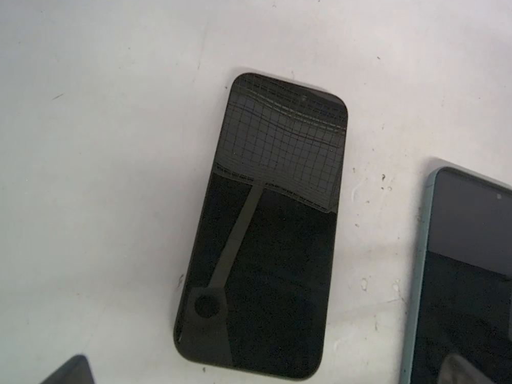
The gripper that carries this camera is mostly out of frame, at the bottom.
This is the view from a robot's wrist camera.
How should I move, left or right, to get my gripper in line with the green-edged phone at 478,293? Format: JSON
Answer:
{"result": "right"}
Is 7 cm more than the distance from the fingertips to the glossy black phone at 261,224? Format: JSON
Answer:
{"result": false}
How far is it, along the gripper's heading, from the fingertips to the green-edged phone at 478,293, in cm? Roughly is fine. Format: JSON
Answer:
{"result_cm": 8}
